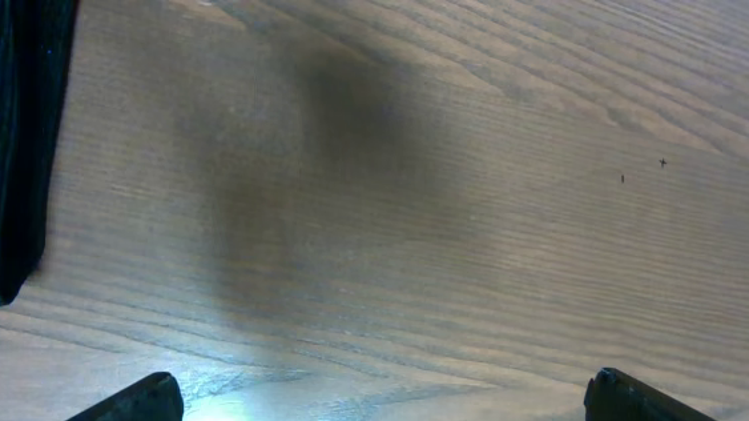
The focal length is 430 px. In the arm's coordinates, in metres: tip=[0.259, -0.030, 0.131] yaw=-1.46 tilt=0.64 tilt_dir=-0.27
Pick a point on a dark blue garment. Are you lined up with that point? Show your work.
Dark blue garment: at (13, 32)
Going straight down, the gripper lands at: (311, 338)
Offset right in the picture ~ -0.138 m
Offset up in the picture ~ 0.136 m
Picture right, in the arm's axes = (cos(yaw), sin(yaw)) = (cos(-1.46), sin(-1.46)) = (0.111, -0.994)
Picture up, in the arm's axes = (-sin(yaw), cos(yaw)) = (0.994, 0.111)
Move = offset right * picture right + offset up * picture up = -0.138 * (0.111, -0.994) + 0.136 * (0.994, 0.111) = (0.120, 0.152) m
Goal = tip + move = (0.259, -0.030) + (0.120, 0.152) = (0.379, 0.122) m
Length of the move = sqrt(0.120**2 + 0.152**2) = 0.194 m
Lined up (within 0.02 m)? 0.194 >= 0.02, so no
